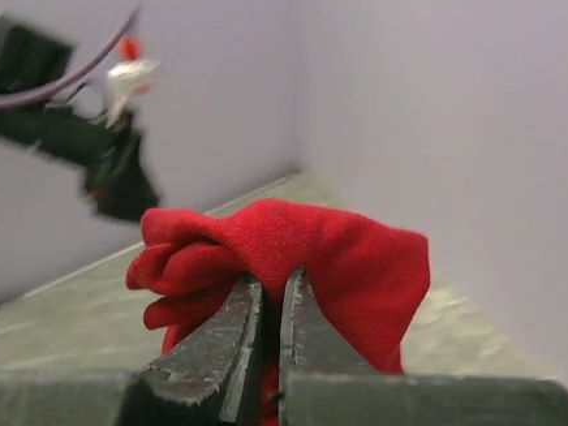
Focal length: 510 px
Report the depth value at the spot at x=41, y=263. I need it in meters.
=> 0.936 m.
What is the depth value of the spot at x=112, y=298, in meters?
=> 0.889 m.
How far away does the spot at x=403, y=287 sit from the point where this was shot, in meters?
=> 0.157 m.
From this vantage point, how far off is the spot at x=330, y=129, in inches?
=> 40.1 in.
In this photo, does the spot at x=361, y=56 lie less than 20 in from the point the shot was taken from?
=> No.
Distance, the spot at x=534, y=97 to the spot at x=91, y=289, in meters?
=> 0.761 m.
